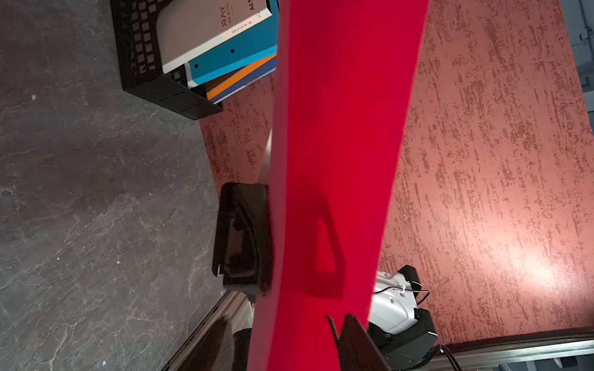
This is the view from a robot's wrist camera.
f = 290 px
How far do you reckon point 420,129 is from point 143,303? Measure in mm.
Approximately 714 millimetres.

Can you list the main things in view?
Black basket of books or binders, red object, black bracket-like part, white-and-black device, reddish-brown board, grey surface

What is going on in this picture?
A long bright red object stands in the foreground over a grey surface and a reddish-brown board, with a black basket of books or binders at the top and a white-and-black device near the bottom.

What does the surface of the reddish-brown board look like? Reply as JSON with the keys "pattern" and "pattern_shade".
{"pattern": "streaky flecks", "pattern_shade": "darker than the background"}

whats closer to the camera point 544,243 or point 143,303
Point 143,303 is closest.

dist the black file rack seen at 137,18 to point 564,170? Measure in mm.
That's roughly 1007 millimetres.

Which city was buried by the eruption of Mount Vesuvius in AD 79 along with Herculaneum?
Pompeii was buried along with Herculaneum.

